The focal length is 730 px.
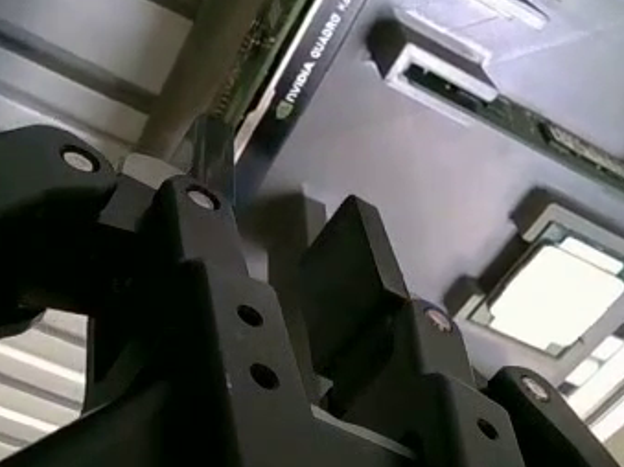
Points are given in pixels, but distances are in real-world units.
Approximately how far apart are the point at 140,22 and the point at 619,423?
29.0 centimetres

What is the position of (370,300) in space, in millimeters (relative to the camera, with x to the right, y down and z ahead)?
(10, 11, 125)

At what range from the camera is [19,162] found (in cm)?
9.8

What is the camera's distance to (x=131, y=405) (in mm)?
76

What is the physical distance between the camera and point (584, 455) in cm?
10.2

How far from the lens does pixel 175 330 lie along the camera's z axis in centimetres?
8.6

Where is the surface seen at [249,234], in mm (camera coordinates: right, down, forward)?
(-25, 0, 286)

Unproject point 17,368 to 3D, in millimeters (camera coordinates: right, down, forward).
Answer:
(-136, 62, 326)

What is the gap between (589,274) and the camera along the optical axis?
28.8cm

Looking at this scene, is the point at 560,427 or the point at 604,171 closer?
the point at 560,427

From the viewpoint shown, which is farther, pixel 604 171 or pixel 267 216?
pixel 267 216

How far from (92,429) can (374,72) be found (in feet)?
0.664

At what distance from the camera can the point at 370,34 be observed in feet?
0.807

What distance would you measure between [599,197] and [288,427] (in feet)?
0.793

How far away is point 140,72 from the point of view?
0.830 ft

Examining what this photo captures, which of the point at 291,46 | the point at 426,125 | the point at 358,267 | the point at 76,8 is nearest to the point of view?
the point at 358,267

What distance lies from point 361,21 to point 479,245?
0.104 m

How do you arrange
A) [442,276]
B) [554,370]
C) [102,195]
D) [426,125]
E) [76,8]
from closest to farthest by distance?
1. [102,195]
2. [76,8]
3. [426,125]
4. [442,276]
5. [554,370]

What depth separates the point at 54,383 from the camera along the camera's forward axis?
333mm

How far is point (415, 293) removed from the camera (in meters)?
0.306

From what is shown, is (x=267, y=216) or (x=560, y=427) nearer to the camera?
(x=560, y=427)

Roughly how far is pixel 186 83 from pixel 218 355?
0.191m

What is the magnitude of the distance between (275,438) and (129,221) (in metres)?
0.047
